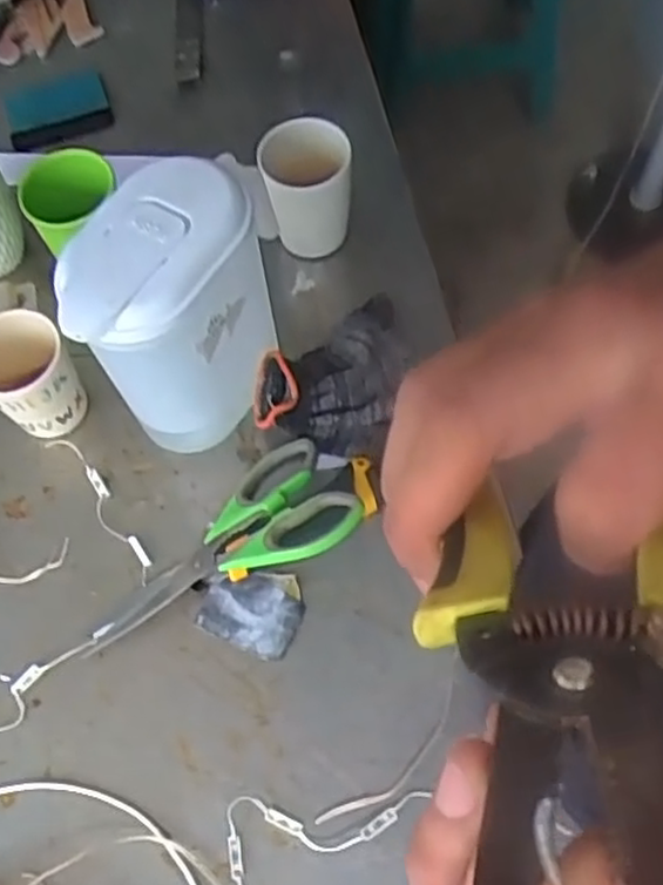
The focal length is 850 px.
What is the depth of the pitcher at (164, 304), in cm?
60.2
